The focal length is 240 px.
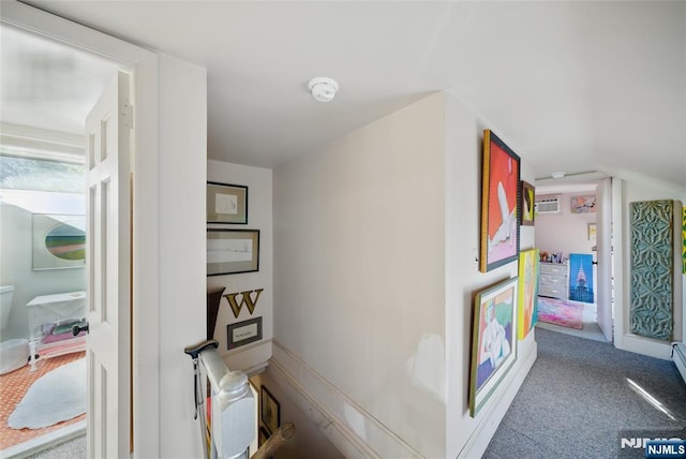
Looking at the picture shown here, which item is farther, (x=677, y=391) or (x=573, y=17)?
(x=677, y=391)

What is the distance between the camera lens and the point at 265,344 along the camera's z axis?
2.60m

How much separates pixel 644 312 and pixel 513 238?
8.64 ft

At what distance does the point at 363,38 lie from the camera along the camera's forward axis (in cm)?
82

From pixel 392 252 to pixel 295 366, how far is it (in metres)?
1.64

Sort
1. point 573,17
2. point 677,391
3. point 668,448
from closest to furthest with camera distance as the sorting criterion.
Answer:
point 573,17
point 668,448
point 677,391

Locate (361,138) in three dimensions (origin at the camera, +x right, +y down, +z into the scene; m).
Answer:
(0.13, -0.61, 1.58)

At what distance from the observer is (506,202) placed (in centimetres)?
166

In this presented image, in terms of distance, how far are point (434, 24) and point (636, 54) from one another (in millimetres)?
740

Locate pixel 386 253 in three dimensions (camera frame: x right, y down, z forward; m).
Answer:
(0.26, 0.15, 1.42)

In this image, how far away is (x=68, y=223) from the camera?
159cm

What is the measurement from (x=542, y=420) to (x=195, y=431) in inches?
91.1

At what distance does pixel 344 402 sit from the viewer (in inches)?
67.2

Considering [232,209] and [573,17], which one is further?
[232,209]

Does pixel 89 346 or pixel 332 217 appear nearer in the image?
pixel 89 346

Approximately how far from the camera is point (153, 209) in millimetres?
824

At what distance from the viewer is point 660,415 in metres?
1.77

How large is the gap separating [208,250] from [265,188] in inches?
34.2

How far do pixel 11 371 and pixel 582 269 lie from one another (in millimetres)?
7815

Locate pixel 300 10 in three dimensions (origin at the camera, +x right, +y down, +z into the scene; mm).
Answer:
(-128, -661, 712)

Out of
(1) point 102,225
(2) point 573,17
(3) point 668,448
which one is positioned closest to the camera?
(2) point 573,17

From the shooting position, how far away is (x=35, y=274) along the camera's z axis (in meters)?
1.53

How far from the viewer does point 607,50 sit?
83cm
